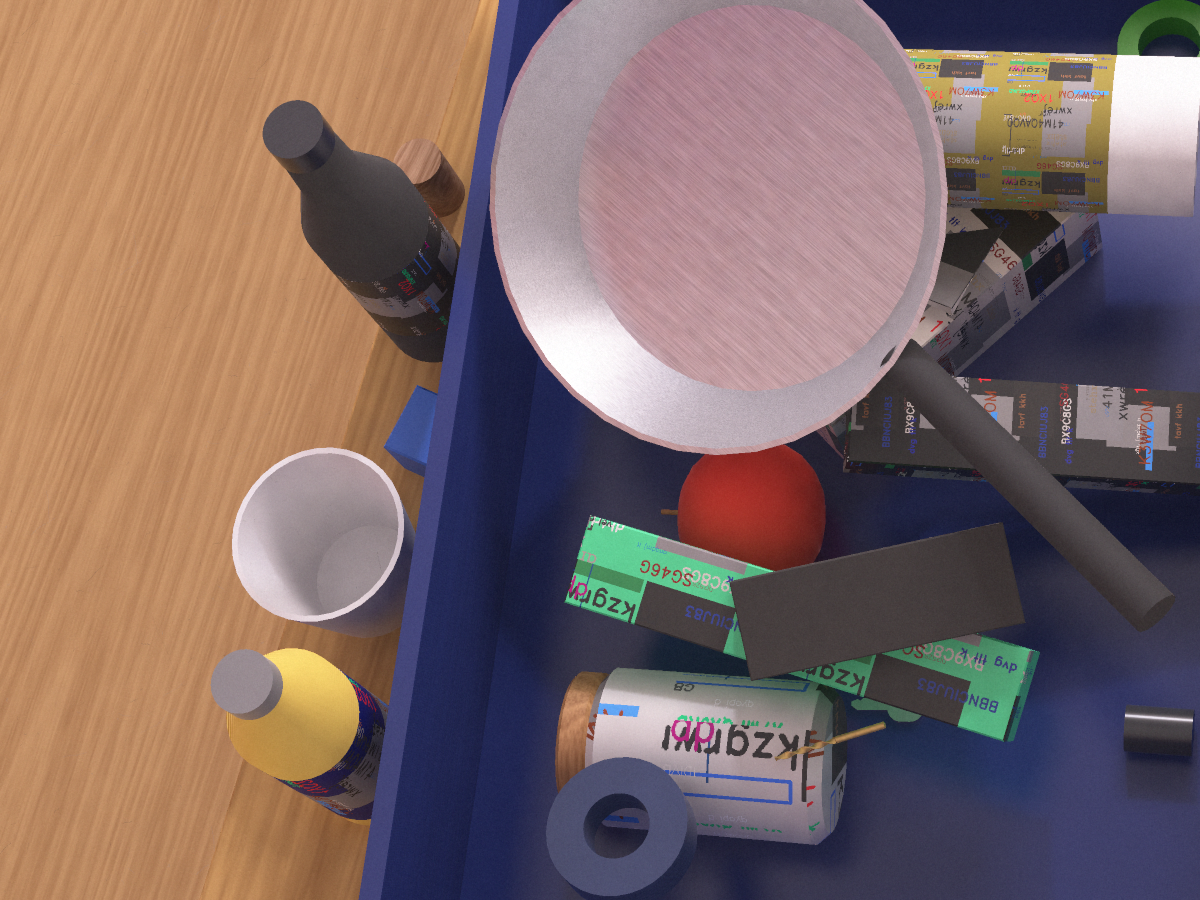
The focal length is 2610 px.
Question: Can you estimate how far the bottle near 304,726 is from the surface at 1199,788?
A. 0.22 meters B. 0.43 meters C. 0.81 meters
Answer: B. 0.43 meters

Question: camera to the bottle near 304,726 distance pls
A. 1.21 meters B. 1.69 meters
Answer: A. 1.21 meters

Question: Where along the depth axis is the jar near 715,747, counting from the camera?
A. 1.23 meters B. 2.27 meters
Answer: A. 1.23 meters

Question: I want to know how far the cup near 326,543 is from the camera.
A. 2.70 meters B. 1.39 meters
Answer: B. 1.39 meters

Question: How far back from the lens is the pan near 748,239?
A. 5.74 meters B. 1.26 meters C. 12.24 meters D. 2.69 meters
Answer: B. 1.26 meters

Question: Please give distance of the pan near 748,239 from the cup near 326,543.
A. 0.30 meters B. 0.46 meters
Answer: A. 0.30 meters

Question: Depth estimate for the surface at 318,728, please.
A. 0.81 meters B. 2.75 meters C. 1.83 meters D. 1.22 meters
Answer: D. 1.22 meters

